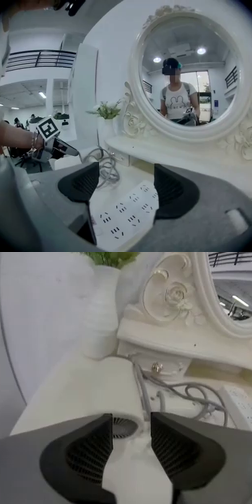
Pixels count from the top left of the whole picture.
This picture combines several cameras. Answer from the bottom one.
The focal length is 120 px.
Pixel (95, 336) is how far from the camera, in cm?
Somewhere near 23.9 centimetres.
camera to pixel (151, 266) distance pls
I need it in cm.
Its depth is about 21.5 centimetres.
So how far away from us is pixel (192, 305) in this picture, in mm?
It's roughly 275 millimetres from the lens.
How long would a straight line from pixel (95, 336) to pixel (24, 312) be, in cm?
Approximately 32.7 centimetres.
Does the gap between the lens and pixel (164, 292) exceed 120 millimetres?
Yep.
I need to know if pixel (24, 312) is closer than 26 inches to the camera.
Yep.
